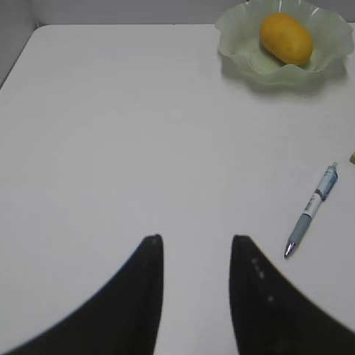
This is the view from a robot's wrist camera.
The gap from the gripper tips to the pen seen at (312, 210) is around 12 inches.
